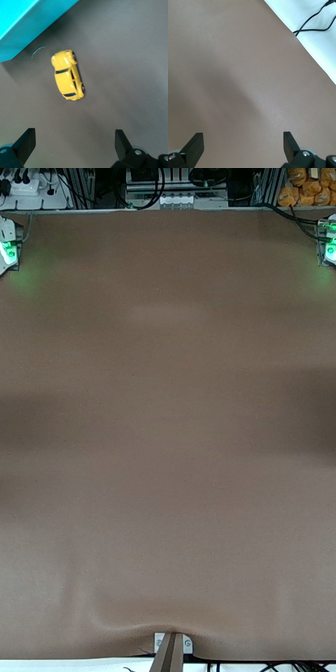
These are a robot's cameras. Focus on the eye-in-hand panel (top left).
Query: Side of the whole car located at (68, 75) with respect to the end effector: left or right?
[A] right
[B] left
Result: B
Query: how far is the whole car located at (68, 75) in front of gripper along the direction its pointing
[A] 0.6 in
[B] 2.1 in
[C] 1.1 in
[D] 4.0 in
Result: D
